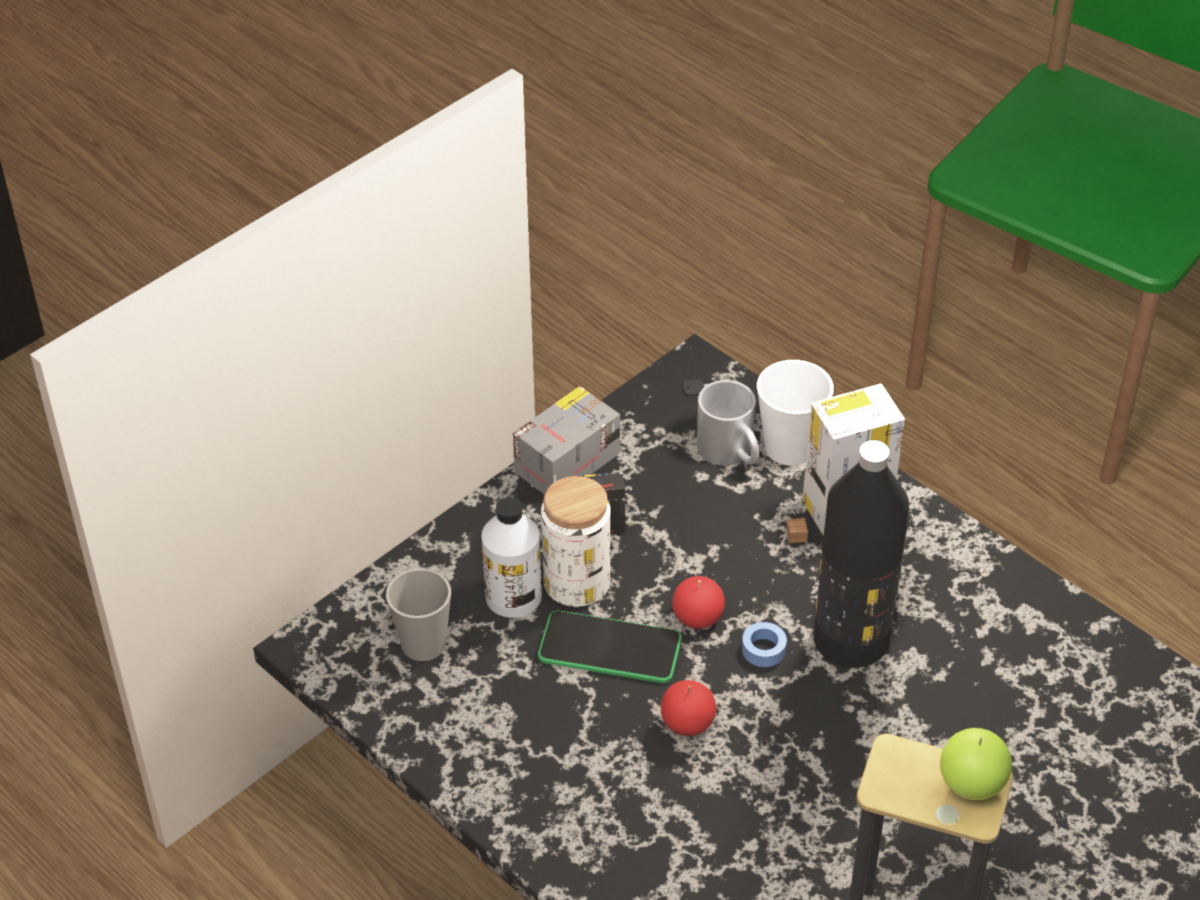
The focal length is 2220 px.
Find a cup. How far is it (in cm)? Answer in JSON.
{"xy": [790, 407], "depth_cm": 276.4}
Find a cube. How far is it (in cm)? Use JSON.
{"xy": [797, 530], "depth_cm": 264.2}
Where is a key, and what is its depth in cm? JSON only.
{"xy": [693, 387], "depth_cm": 283.5}
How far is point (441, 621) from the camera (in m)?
2.490
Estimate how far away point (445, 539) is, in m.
2.663
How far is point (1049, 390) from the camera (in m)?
3.894
